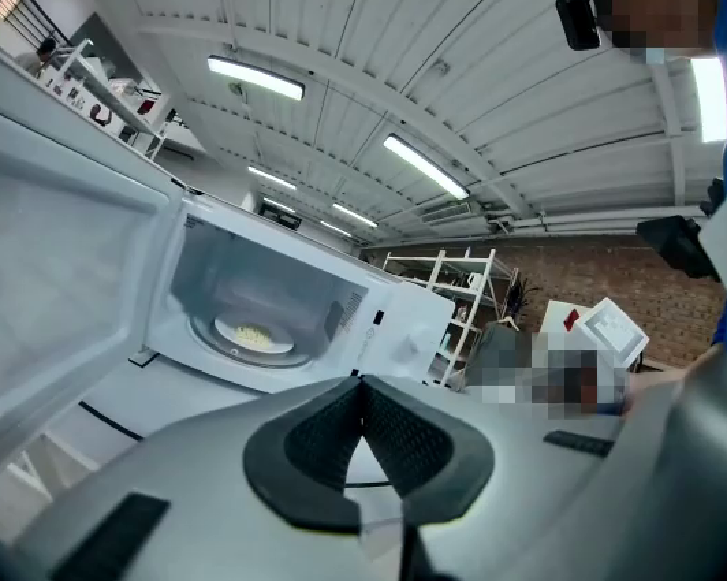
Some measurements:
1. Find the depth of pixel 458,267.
3.03 metres.
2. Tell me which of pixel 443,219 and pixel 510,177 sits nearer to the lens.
Pixel 510,177.
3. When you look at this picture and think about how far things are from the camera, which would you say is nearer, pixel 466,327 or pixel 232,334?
Pixel 232,334.
